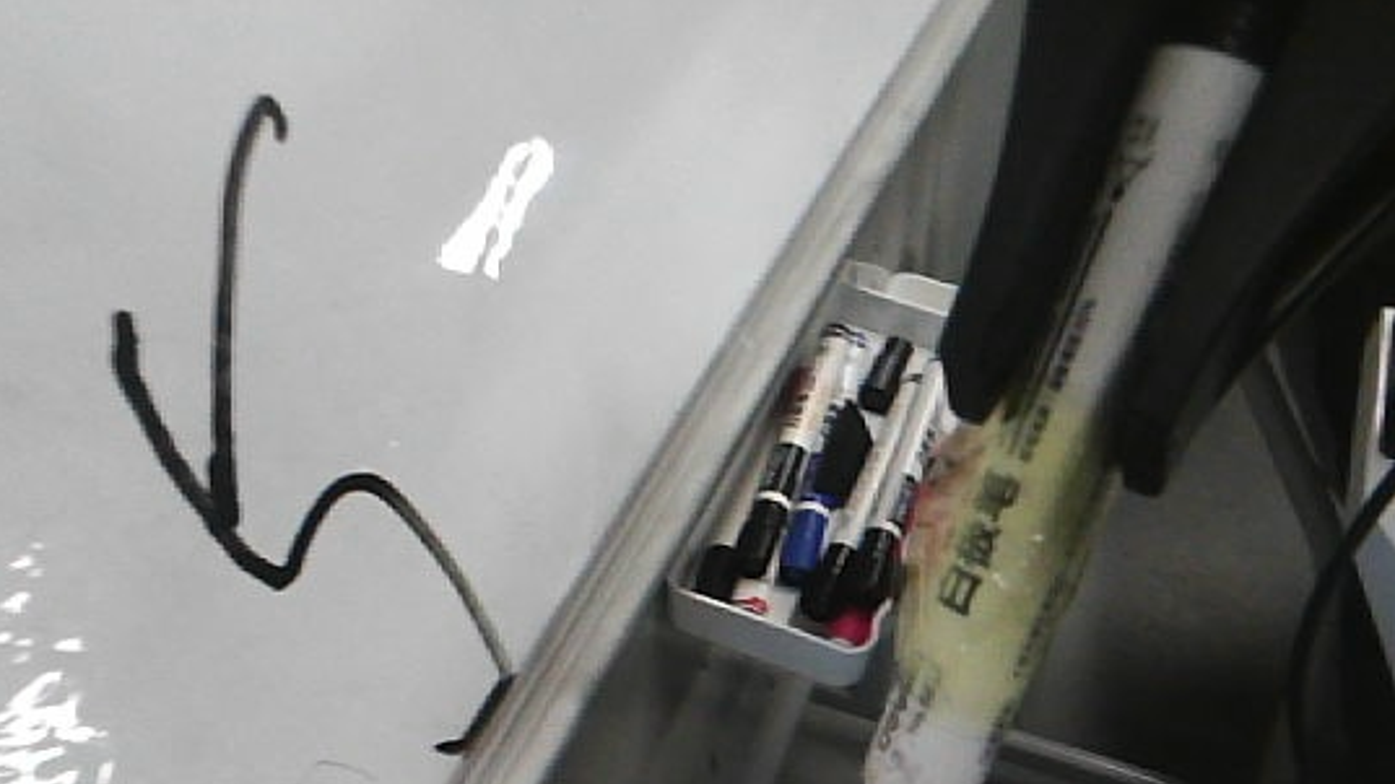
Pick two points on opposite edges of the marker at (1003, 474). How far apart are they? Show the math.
True size ≈ 2.3 cm
Opposite edges: (943, 452), (1099, 511)
Size in pixels = √((1099 - 943)² + (511 - 452)²) = 167 px
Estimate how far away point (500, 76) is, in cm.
32.0
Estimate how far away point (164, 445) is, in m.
0.246
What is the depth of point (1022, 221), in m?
0.150
